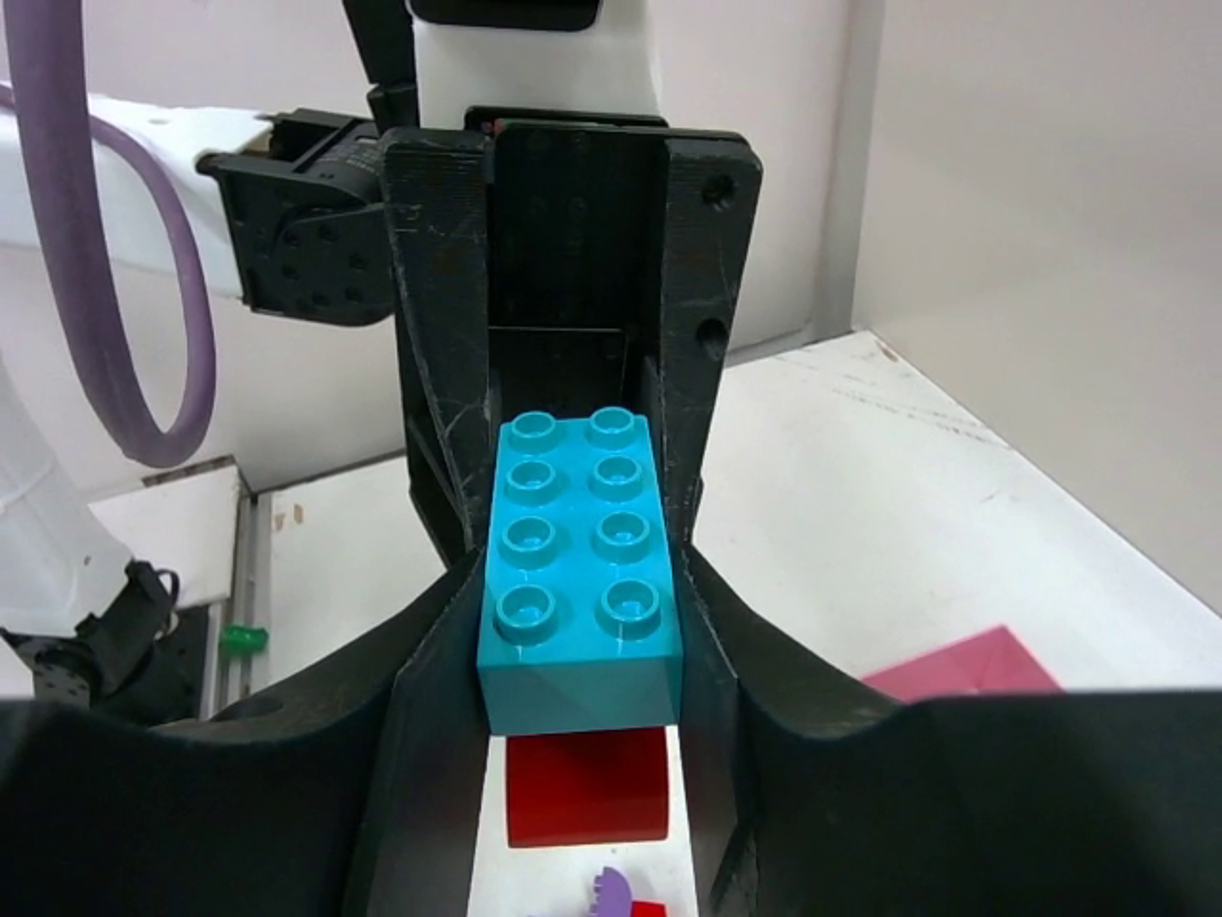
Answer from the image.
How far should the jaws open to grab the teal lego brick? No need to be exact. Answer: roughly 3 cm
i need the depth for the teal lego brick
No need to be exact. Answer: roughly 12 cm
